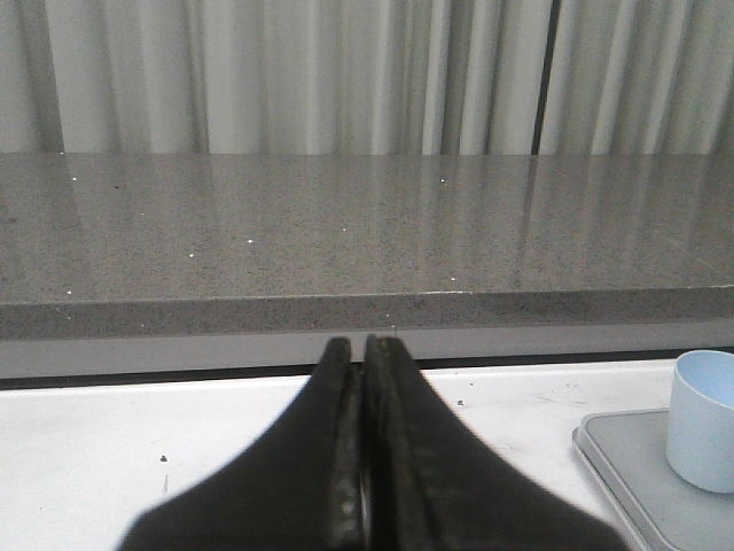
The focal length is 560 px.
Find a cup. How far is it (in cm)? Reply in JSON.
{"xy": [702, 421], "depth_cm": 39.5}
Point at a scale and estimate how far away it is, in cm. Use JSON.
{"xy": [625, 471], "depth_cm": 43.6}
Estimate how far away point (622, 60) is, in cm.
119.5
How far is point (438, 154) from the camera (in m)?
1.243
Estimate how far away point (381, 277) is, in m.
0.624
